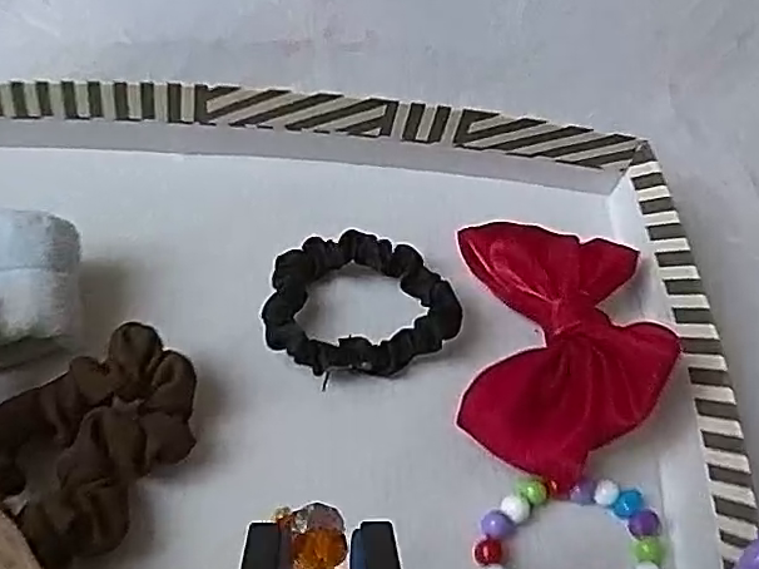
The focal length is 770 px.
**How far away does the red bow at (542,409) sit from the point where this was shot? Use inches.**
9.6in

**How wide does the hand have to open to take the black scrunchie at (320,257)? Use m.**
0.067m

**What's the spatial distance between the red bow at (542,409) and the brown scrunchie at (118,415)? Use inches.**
5.3in

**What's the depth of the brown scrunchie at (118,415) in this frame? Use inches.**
8.8in

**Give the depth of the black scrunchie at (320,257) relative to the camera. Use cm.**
27.4cm

